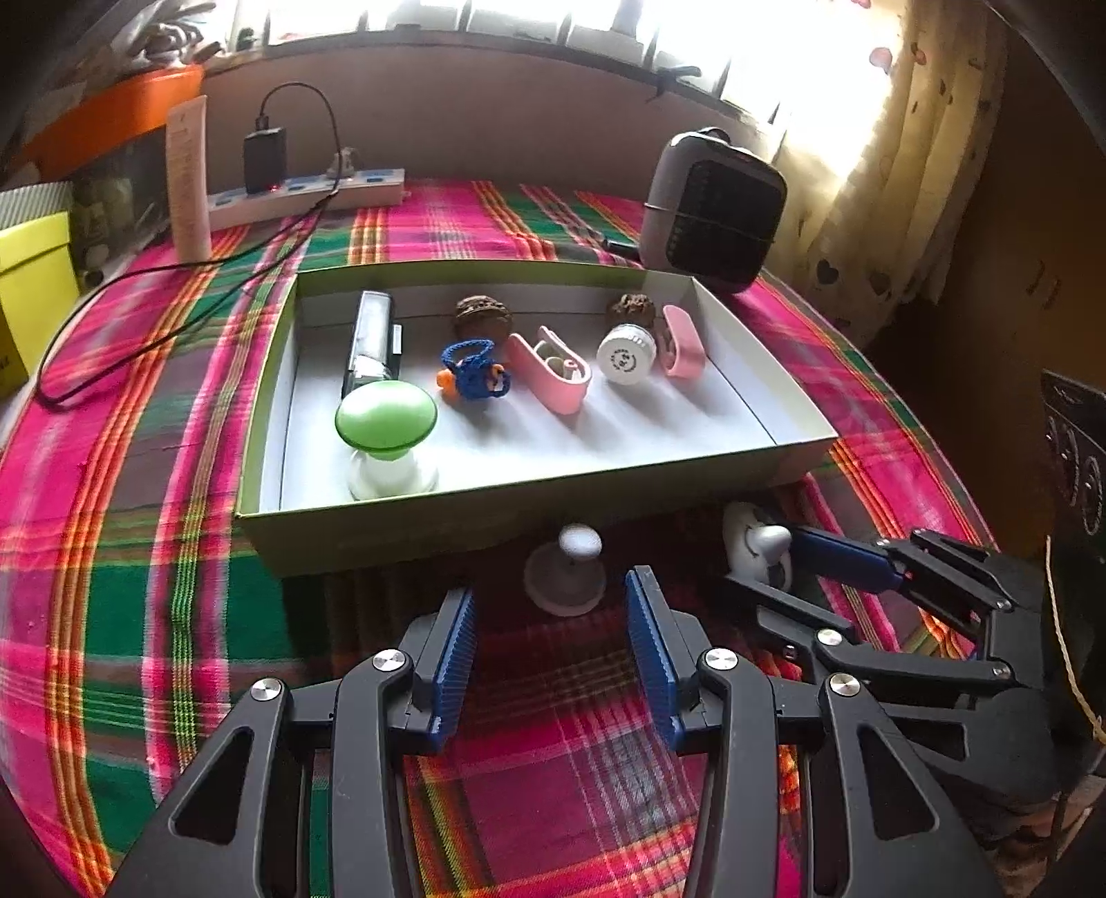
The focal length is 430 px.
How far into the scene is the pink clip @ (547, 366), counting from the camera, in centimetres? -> around 18.0 cm
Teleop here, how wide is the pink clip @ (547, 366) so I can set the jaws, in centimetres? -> around 2.7 cm
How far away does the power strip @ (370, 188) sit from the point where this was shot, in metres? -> around 0.316 m
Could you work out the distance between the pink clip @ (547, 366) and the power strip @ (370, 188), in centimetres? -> around 31.3 cm
